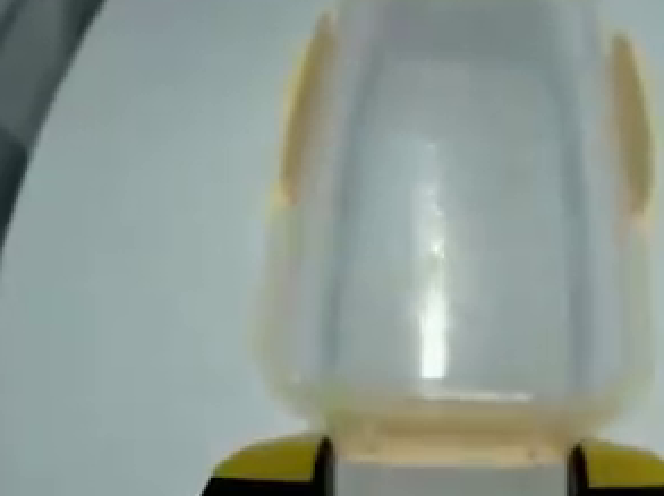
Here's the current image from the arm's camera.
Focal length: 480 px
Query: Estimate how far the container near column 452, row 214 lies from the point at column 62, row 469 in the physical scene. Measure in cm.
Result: ~23.2 centimetres
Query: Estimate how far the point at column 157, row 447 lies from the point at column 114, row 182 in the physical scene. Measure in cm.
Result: ~14.0 centimetres
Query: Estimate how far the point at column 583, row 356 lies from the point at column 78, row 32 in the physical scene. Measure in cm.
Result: ~42.2 centimetres
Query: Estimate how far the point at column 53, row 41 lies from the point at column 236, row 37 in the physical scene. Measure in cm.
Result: ~18.4 centimetres
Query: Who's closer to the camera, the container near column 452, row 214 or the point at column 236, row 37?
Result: the container near column 452, row 214
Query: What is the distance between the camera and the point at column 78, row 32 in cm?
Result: ~33.5 centimetres
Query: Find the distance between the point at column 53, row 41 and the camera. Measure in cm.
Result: ~31.7 centimetres
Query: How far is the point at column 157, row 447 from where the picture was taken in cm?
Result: ~19.3 centimetres
